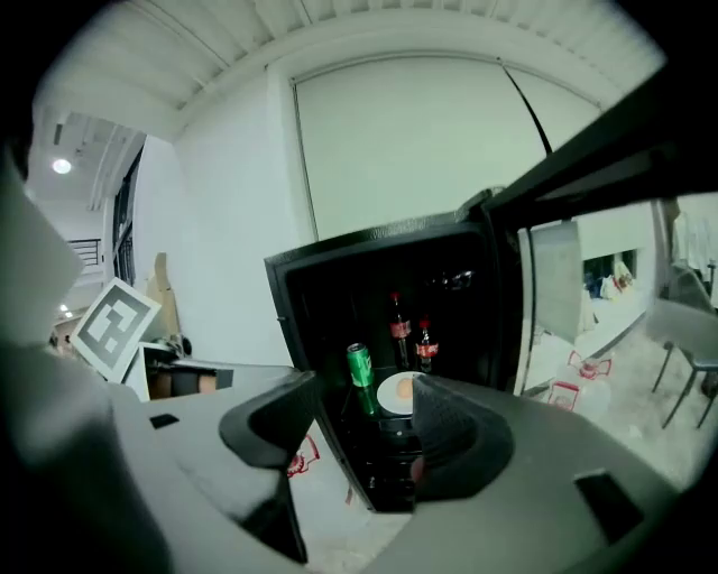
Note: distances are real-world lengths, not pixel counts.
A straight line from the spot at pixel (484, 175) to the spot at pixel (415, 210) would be 48.8 cm long.
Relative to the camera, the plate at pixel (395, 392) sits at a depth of 38.8 cm.
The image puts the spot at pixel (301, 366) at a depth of 28.9 cm.
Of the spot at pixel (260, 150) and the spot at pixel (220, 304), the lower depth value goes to the spot at pixel (260, 150).
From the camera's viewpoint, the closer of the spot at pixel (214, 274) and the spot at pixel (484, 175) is the spot at pixel (484, 175).
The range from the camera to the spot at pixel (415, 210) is 81.3 cm.
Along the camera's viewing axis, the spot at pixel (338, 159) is 81.3 cm out.
